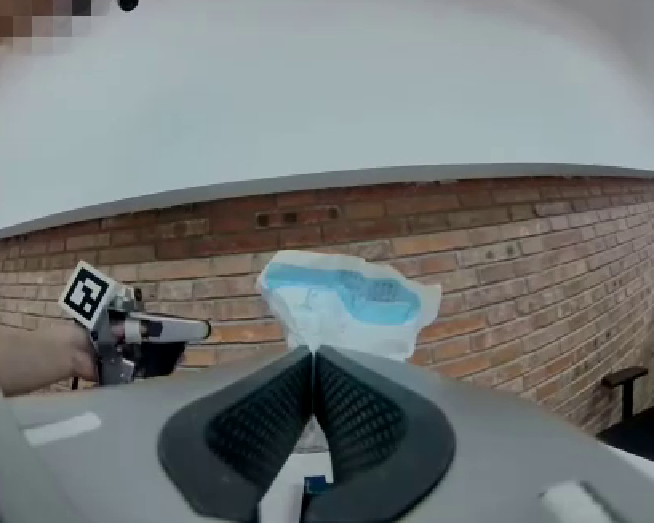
**Taking 410 millimeters as the threshold, is the spot at x=227, y=26 beyond it from the camera?**
yes

**what is distance between the spot at x=301, y=53 and the spot at x=227, y=26
(in millimetres) Tell me briefly.**
roughly 333 millimeters

**Which of the spot at x=272, y=175 or the spot at x=469, y=35 is the shorter distance from the camera? Answer in a sentence.**
It's the spot at x=272, y=175.

**Which sits in front relative to the camera, the spot at x=478, y=187 or the spot at x=301, y=53? Answer in a sentence.**
The spot at x=301, y=53 is closer to the camera.

**How far into the scene is the spot at x=179, y=75, counting from the camera? (in millimetres) Answer in a sentence.**
It's about 532 millimeters away.

**Need depth of the spot at x=267, y=184 from the camera. (in millimetres) Tell me briefly.**
Roughly 544 millimeters.

